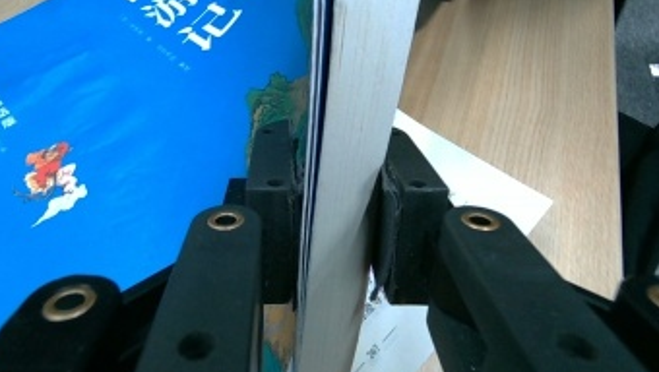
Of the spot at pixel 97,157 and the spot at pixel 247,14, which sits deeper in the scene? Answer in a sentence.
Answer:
The spot at pixel 247,14 is further away.
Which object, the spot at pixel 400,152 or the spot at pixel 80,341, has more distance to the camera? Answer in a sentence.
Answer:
The spot at pixel 400,152 is the more distant one.
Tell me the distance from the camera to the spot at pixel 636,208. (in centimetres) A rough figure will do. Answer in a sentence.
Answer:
The depth is 22 centimeters.
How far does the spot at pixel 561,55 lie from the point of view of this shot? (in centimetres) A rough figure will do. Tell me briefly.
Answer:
About 22 centimeters.
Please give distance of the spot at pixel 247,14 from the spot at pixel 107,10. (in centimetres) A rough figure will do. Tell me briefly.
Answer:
Around 7 centimeters.
